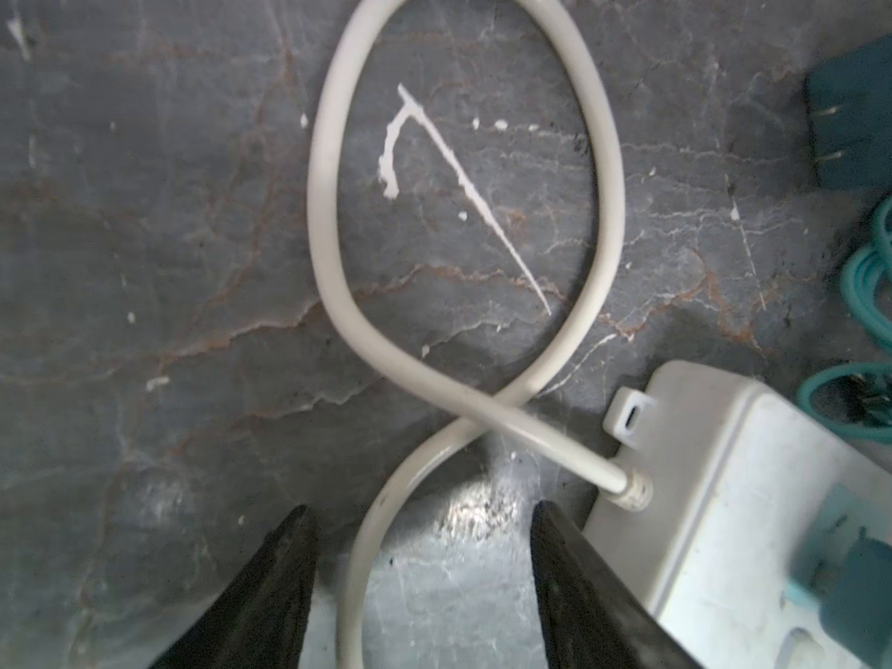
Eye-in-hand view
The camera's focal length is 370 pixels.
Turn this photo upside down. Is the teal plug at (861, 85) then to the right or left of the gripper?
left

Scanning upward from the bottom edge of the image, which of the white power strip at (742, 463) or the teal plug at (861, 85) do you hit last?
the teal plug

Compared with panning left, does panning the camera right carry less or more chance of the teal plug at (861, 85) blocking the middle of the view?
more

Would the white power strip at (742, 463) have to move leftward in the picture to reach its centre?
yes

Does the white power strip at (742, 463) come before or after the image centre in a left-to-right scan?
after

